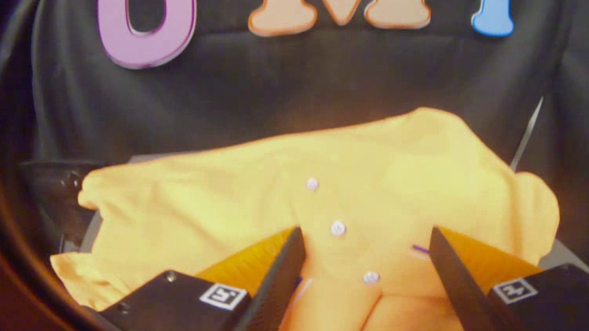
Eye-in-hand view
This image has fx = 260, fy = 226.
Which of pixel column 305, row 88 and the small square black-and-white marker at column 223, row 296 is at the greater distance from the camera? Answer: Pixel column 305, row 88
From the camera's point of view, is pixel column 407, row 14 or pixel column 520, row 301 farther away? Answer: Pixel column 407, row 14
What's the distance from my viewpoint to pixel column 491, row 95? Answer: About 47.1 centimeters
Camera-to-pixel column 294, row 84 range? Answer: About 43.8 centimeters
Measure how far pixel column 407, row 14 and the small square black-and-white marker at column 223, row 296 are from each other. Answer: About 50.3 centimeters
Distance from pixel column 520, row 301 to pixel column 294, row 84? Answer: About 45.4 centimeters
